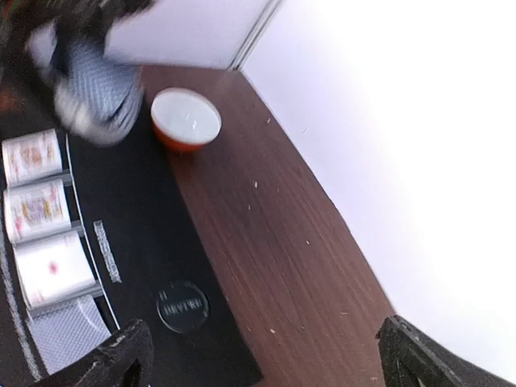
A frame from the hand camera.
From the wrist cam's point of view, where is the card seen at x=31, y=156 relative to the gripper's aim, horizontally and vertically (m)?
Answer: 0.321 m left; 0.019 m up.
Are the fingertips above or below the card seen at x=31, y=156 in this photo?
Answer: Below.
